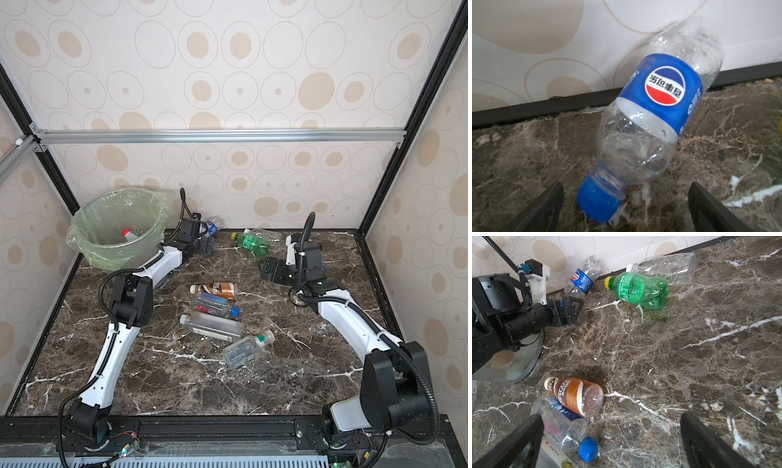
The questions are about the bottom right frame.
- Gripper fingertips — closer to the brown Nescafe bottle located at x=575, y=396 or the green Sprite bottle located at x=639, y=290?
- The brown Nescafe bottle
